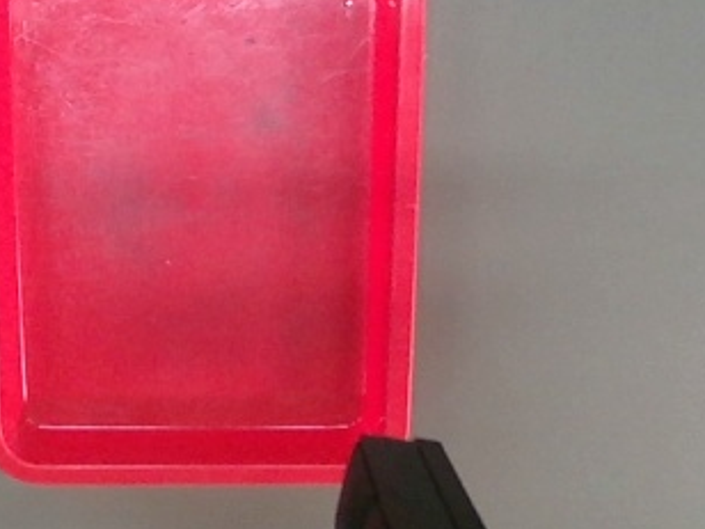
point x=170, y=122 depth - 52 centimetres
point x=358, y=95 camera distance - 53 centimetres
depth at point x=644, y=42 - 55 centimetres
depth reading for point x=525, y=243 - 58 centimetres
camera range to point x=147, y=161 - 53 centimetres
